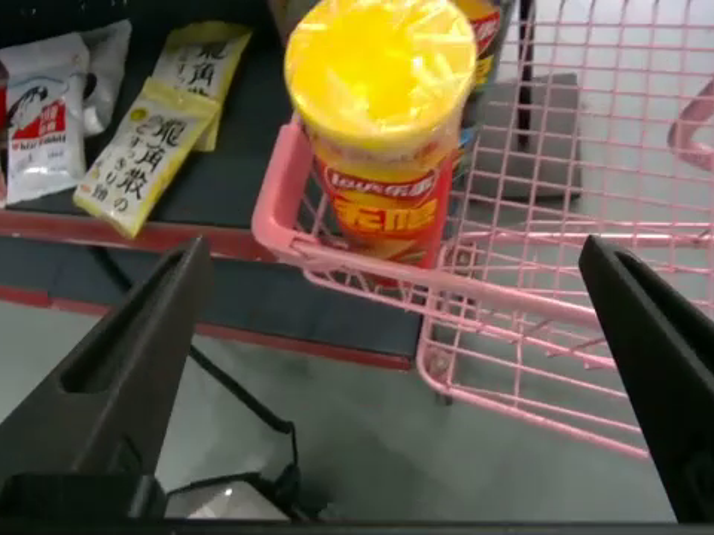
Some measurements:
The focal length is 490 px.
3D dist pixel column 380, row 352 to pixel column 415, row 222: 63.6 centimetres.
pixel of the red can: column 384, row 134
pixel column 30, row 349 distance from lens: 122.4 centimetres.
